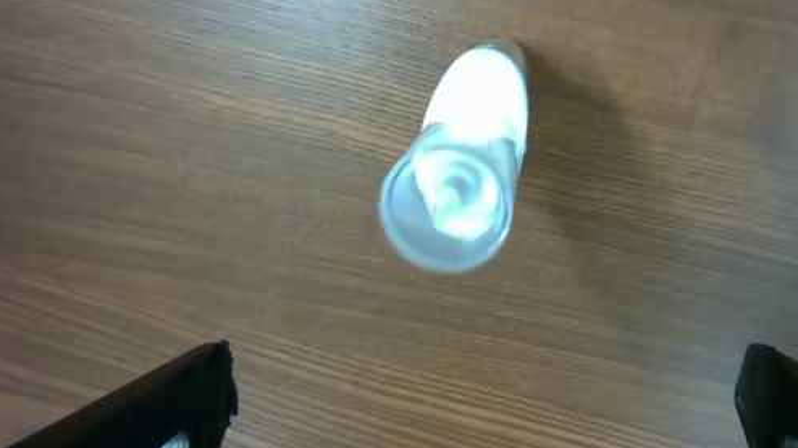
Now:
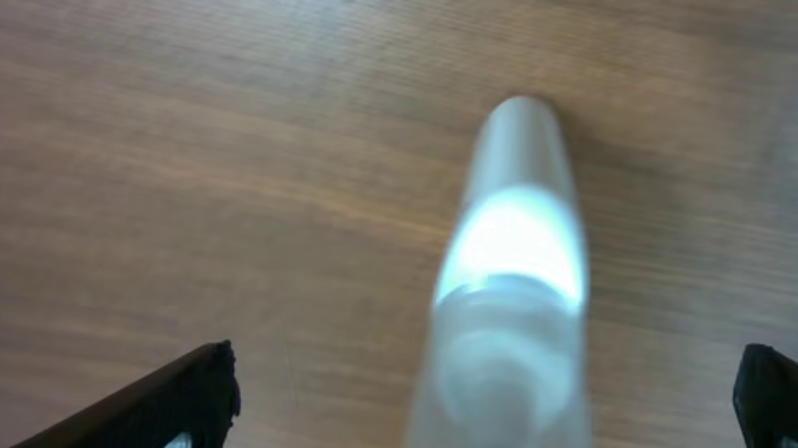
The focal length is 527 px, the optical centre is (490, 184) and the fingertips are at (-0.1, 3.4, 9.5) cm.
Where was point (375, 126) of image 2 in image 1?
[385, 65]
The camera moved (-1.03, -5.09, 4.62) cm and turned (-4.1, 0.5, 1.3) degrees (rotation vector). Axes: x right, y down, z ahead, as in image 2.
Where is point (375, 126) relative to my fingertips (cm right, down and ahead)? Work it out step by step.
Same point in image 1: (385, 65)
Lens distortion: small
Without the rotation = (385, 65) rotated by (4.1, -0.5, -1.3) degrees = (375, 27)
Shift in y = 27 - 126 = -99 px
Pixels from centre = 27 - 184 = -157 px
Depth = (focal length · move down - pixels from centre · move ahead) / shift = (527 · (-5.09) - (-157) · 4.62) / (-99) = (-2682.43 - (-725.34)) / (-99) = -1957.09 / (-99) = 19.8 cm
Right of the camera = (x - centre x) · depth / focal length = (375 - 490) · 19.8 / 527 = -4.3 cm
Down from the camera = (y - centre y) · depth / focal length = (126 - 184) · 19.8 / 527 = -2.2 cm
Offset = (right, down, depth) - fingertips = (-4.3, -2.2, 19.8) - (-0.1, 3.4, 9.5) = (-4.2, -5.6, 10.3) cm
Would the fingertips close on that exact spot? no
